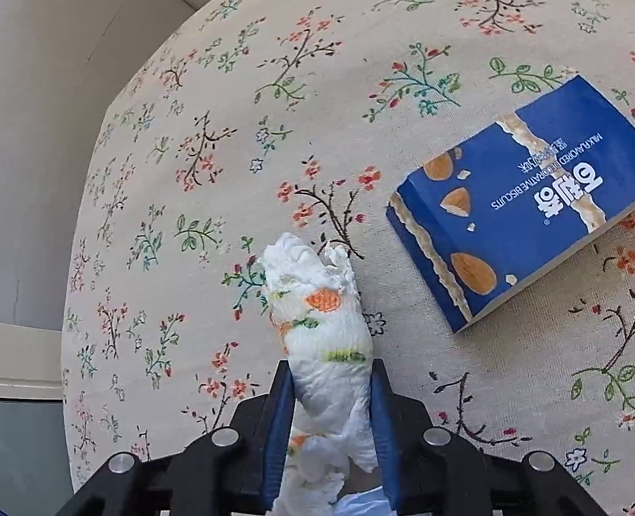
Input: Check which of pixel 420,234 and pixel 108,204 is farther from the camera.
Output: pixel 108,204
Input: Do you think pixel 357,501 or pixel 93,365 is closer to the camera?
Output: pixel 357,501
Input: What is the distance between the camera and pixel 574,229 (inches)? A rough figure will do. Number only.
Output: 3
Input: How far from the camera would you say pixel 575,203 is (inches)? A rough figure will do. Number only.
Output: 4
Input: depth of pixel 531,303
I need it in inches. A rough figure will do. Number only.
Output: 4
Input: need distance pixel 531,303 to pixel 357,501
I need it in inches. A rough figure will do. Number only.
Output: 4
